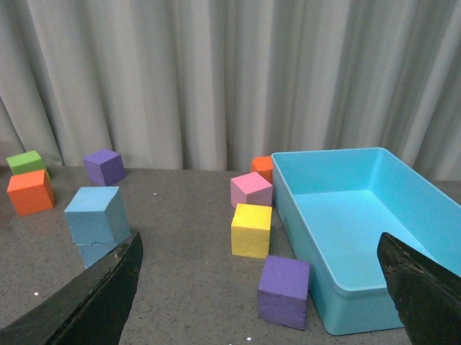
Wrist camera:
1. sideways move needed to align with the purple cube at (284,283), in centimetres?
right: 5.6 centimetres
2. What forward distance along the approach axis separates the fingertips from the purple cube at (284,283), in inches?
6.3 inches
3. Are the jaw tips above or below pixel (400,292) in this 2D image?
above
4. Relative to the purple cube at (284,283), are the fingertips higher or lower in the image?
higher
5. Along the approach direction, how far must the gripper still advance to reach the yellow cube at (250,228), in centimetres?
26.0 centimetres
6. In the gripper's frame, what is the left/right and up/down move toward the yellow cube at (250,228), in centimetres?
right: 2.0 centimetres; down: 21.5 centimetres
